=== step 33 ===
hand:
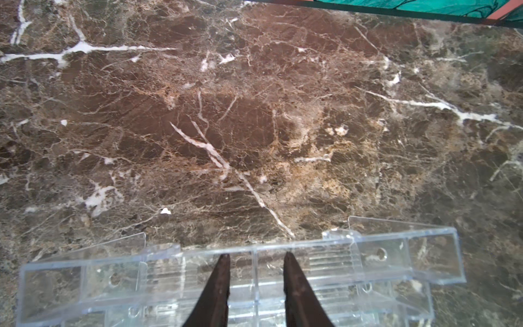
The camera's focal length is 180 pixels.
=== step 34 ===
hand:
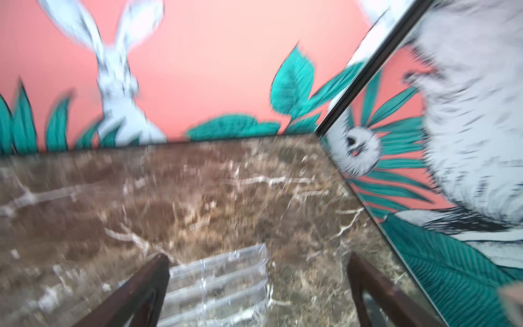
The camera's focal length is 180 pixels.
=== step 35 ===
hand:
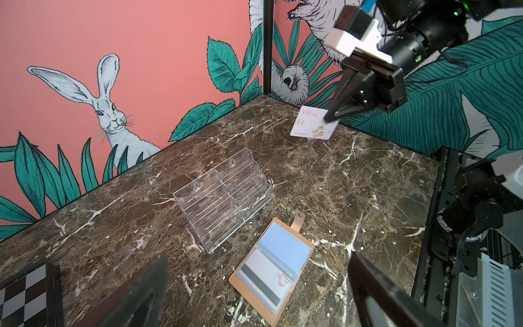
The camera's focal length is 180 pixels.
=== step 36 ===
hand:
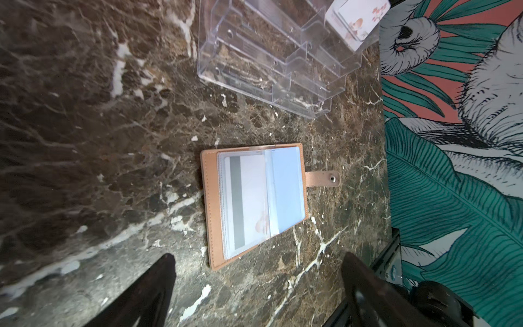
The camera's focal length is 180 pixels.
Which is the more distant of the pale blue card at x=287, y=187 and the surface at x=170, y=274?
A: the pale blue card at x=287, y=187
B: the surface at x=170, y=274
A: the pale blue card at x=287, y=187
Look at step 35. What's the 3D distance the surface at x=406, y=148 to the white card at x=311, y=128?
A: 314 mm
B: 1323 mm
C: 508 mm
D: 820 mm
C: 508 mm
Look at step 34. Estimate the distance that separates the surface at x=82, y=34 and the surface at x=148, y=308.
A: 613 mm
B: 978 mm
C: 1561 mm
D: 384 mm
D: 384 mm
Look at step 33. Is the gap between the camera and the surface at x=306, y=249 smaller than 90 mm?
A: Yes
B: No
B: No
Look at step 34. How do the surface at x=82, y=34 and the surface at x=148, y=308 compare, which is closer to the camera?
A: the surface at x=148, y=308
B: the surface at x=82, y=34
A: the surface at x=148, y=308
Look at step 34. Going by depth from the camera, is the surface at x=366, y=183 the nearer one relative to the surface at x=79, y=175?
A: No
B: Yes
A: No
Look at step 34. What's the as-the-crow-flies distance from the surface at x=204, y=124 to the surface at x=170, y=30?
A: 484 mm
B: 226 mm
B: 226 mm
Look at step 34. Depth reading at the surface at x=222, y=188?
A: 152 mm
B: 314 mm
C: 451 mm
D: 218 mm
C: 451 mm
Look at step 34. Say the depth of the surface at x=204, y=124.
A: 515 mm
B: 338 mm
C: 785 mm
A: 515 mm
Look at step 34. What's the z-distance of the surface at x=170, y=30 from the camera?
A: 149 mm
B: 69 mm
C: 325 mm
C: 325 mm
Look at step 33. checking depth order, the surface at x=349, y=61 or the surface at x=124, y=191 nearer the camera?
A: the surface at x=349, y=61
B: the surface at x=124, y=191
B: the surface at x=124, y=191
